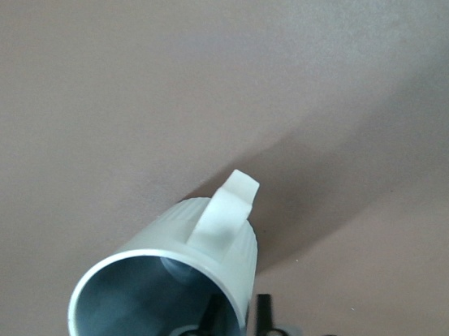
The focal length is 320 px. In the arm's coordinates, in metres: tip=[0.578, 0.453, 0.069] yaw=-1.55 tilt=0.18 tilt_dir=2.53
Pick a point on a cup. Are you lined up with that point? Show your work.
Cup: at (186, 260)
Spot straight below the gripper: (241, 310)
Offset right in the image ≈ -0.017 m
Offset up in the image ≈ 0.040 m
Image right, in the arm's axes = (cos(yaw), sin(yaw)) = (cos(-1.55), sin(-1.55)) = (0.021, -1.000)
Image up, in the arm's axes = (-sin(yaw), cos(yaw)) = (1.000, 0.021)
Move = offset right × image right + offset up × image up = -0.017 × (0.021, -1.000) + 0.040 × (1.000, 0.021) = (0.040, 0.018) m
Goal = tip + move = (0.578, 0.453) + (0.040, 0.018) = (0.618, 0.471) m
Distance to move = √(0.040² + 0.018²) = 0.044 m
Lined up (within 0.02 m)? 0.044 ≥ 0.02, so no
